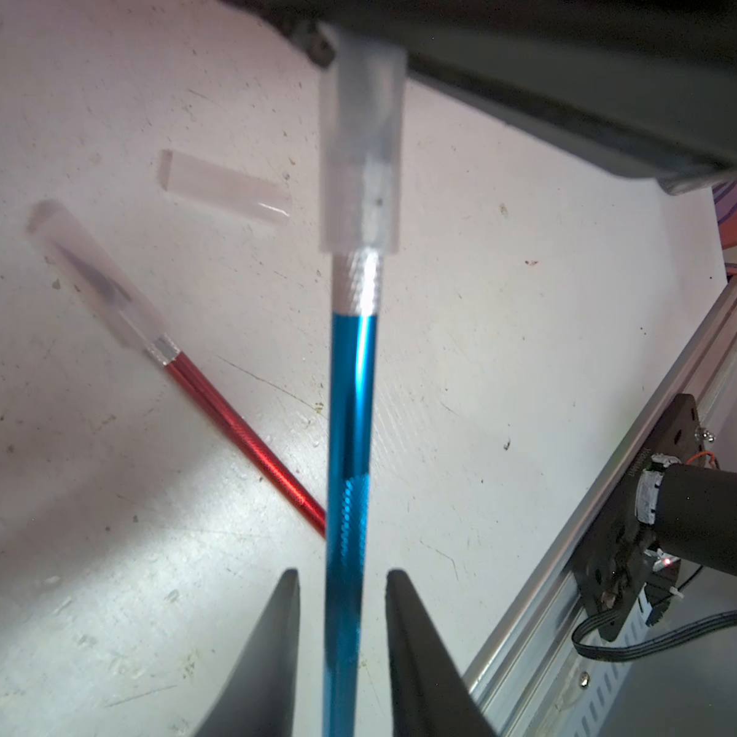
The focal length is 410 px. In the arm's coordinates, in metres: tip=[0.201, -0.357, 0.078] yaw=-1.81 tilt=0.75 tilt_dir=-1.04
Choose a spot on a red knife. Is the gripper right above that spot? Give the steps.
Red knife: at (242, 441)
Spot straight below the gripper: (343, 595)
Error right in the image ~ -0.002 m
Error up in the image ~ 0.026 m
Image right, in the arm's axes = (cos(yaw), sin(yaw)) = (cos(-1.81), sin(-1.81)) = (-0.237, -0.972)
Image up, in the arm's axes = (-sin(yaw), cos(yaw)) = (0.972, -0.237)
Move = error right * image right + error up * image up = -0.002 * (-0.237, -0.972) + 0.026 * (0.972, -0.237) = (0.026, -0.004) m
Target = tip + move = (0.201, -0.357) + (0.026, -0.004) = (0.227, -0.361) m
Distance to move = sqrt(0.026**2 + (-0.004)**2) = 0.026 m
Lined up (within 0.02 m)? 0.026 >= 0.02, so no
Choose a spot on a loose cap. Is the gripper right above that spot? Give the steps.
Loose cap: at (223, 187)
Spot straight below the gripper: (343, 595)
Error right in the image ~ -0.009 m
Error up in the image ~ 0.108 m
Image right, in the arm's axes = (cos(yaw), sin(yaw)) = (cos(-1.81), sin(-1.81)) = (-0.237, -0.972)
Image up, in the arm's axes = (-sin(yaw), cos(yaw)) = (0.972, -0.237)
Move = error right * image right + error up * image up = -0.009 * (-0.237, -0.972) + 0.108 * (0.972, -0.237) = (0.107, -0.017) m
Target = tip + move = (0.201, -0.357) + (0.107, -0.017) = (0.308, -0.374) m
Distance to move = sqrt(0.107**2 + (-0.017)**2) = 0.108 m
Lined up (within 0.02 m)? 0.108 >= 0.02, so no
